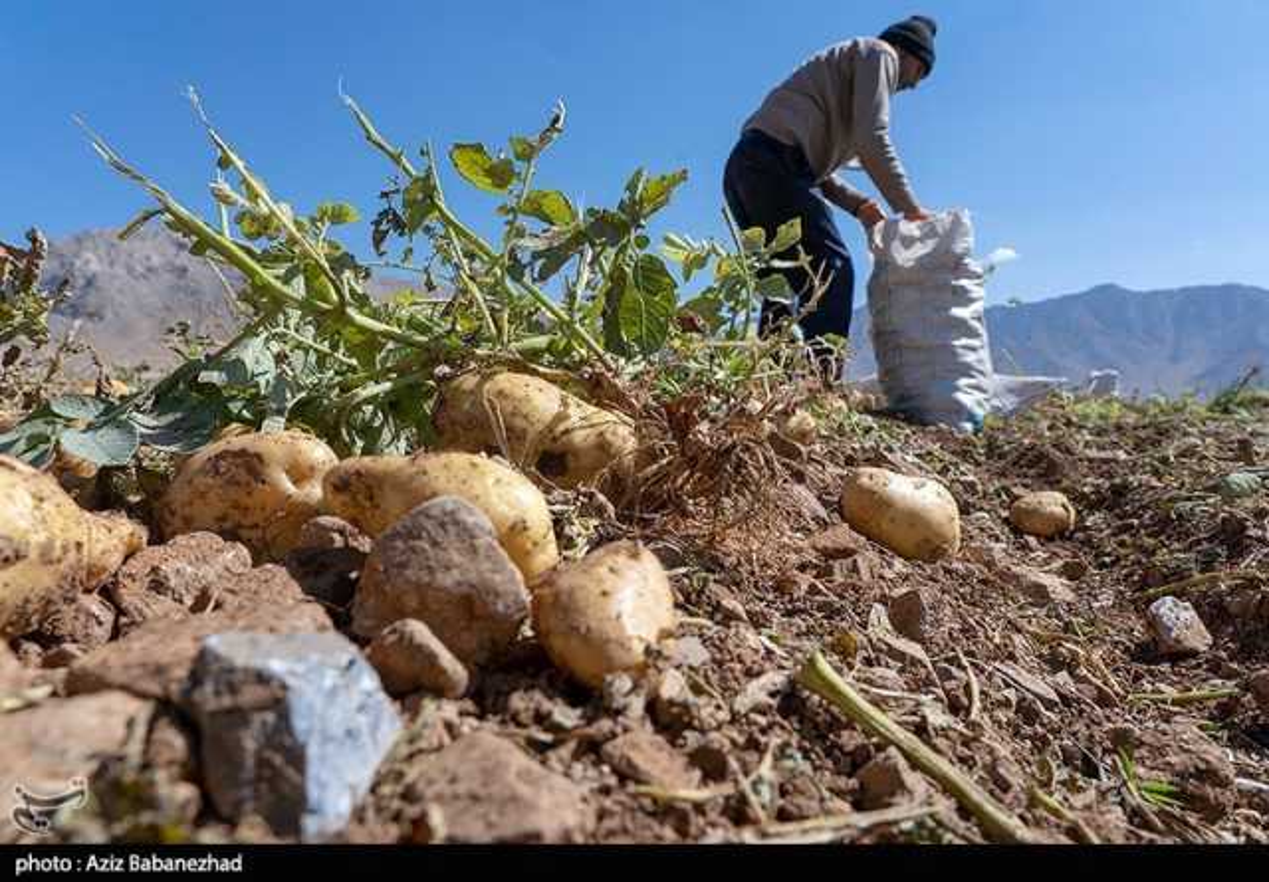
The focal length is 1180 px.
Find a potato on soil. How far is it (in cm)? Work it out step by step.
Position in the image: (439, 478)
Opposite edges: (328, 472), (554, 526)
Apparent span = sqrt((554 - 328)**2 + (526 - 472)**2) = 232 px
True span ~ 10.1 cm
Depth = focal length * true span / apparent span = 1180 * 10.1 / 232 = 51.4 cm
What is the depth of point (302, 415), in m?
0.659
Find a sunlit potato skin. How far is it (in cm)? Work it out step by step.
Position in the image: (250, 492)
Opposite edges: (157, 514), (338, 462)
Apparent span = sqrt((338 - 157)**2 + (514 - 462)**2) = 188 px
True span ~ 9.0 cm
Depth = focal length * true span / apparent span = 1180 * 9.0 / 188 = 56.5 cm
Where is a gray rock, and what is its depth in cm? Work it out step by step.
Position in the image: (290, 728)
Opposite edges: (217, 637), (351, 811)
Apparent span = sqrt((351 - 217)**2 + (811 - 637)**2) = 220 px
True span ~ 6.6 cm
Depth = focal length * true span / apparent span = 1180 * 6.6 / 220 = 35.4 cm
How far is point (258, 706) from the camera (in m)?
0.351
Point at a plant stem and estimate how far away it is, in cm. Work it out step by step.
Position in the image: (248, 260)
Opposite edges: (90, 133), (427, 347)
Apparent span = sqrt((427 - 90)**2 + (347 - 133)**2) = 399 px
True span ~ 20.0 cm
Depth = focal length * true span / apparent span = 1180 * 20.0 / 399 = 59.1 cm
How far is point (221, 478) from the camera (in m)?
0.555
